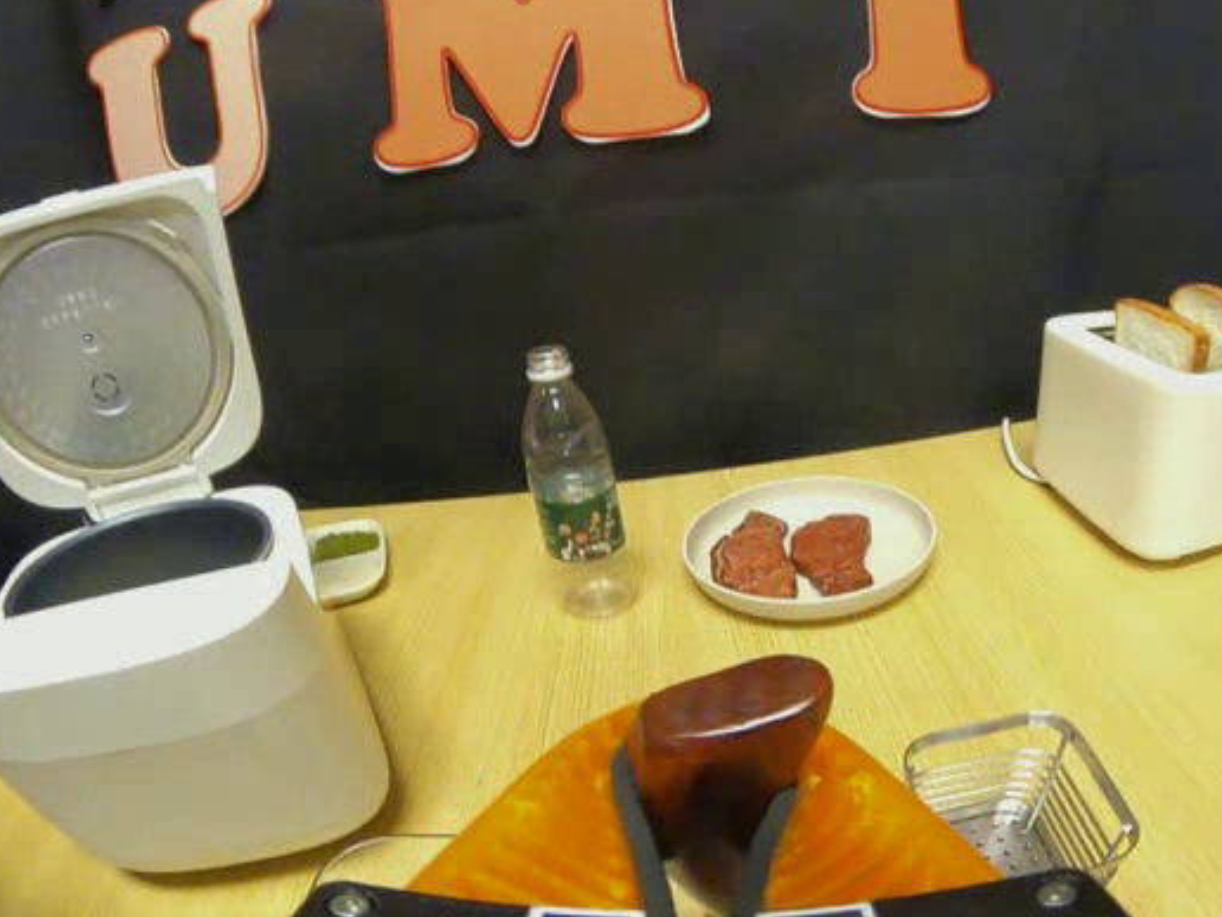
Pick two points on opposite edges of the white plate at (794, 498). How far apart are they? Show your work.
True span ≈ 20.2 cm
Edge pixels: (683, 548), (931, 548)
Apparent span = 931 − 683 = 248 px
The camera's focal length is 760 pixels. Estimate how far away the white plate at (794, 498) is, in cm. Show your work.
Distance = focal length × true span / apparent span = 760 × 20.2 / 248 = 61.9 cm
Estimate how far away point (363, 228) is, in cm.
77.7
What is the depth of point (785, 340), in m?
0.831
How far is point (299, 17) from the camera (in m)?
0.692
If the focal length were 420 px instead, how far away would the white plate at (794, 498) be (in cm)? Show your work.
Distance = focal length × true span / apparent span = 420 × 20.2 / 248 = 34.2 cm
